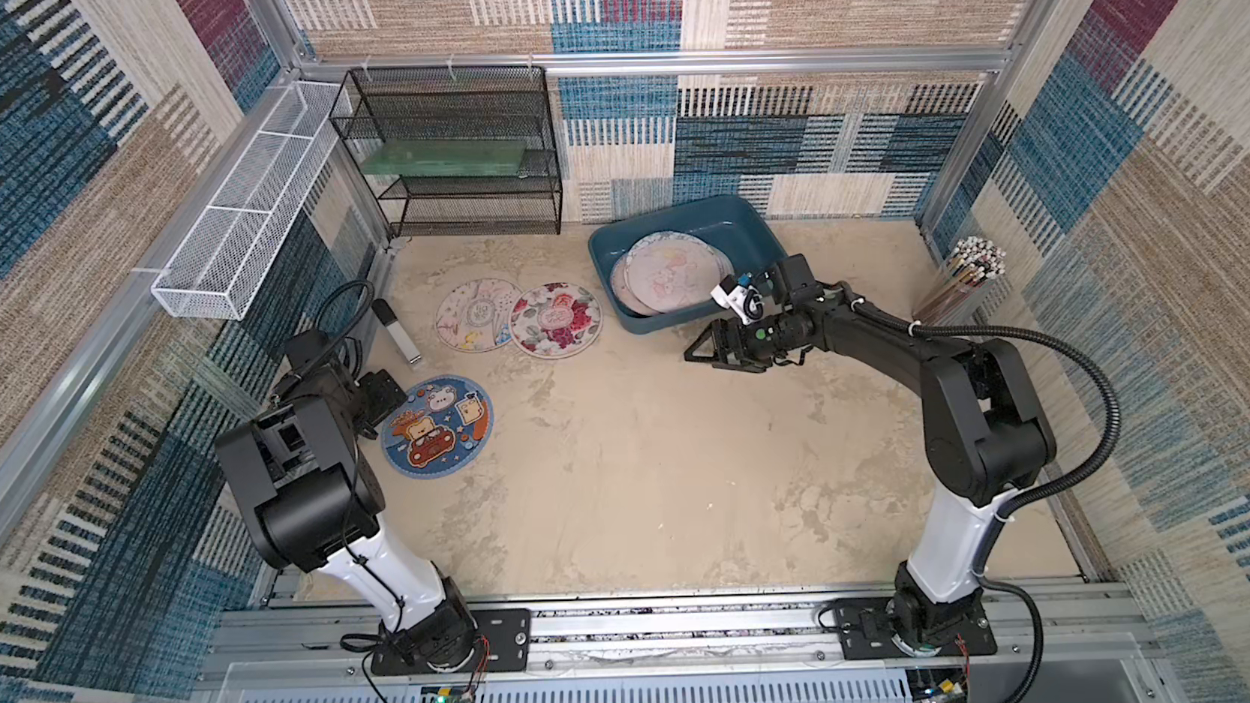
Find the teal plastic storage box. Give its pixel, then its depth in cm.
(754, 247), 117.2 cm
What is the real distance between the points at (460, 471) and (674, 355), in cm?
40.7
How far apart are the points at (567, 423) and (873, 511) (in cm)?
49.2
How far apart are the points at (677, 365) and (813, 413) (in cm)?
24.4
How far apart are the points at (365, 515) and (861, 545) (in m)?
0.678
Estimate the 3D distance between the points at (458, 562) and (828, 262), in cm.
90.3
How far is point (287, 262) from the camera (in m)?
0.938
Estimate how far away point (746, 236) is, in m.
1.189
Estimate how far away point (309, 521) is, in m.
0.472
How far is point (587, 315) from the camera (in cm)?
108.4
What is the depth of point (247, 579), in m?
0.830
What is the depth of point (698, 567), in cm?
81.3
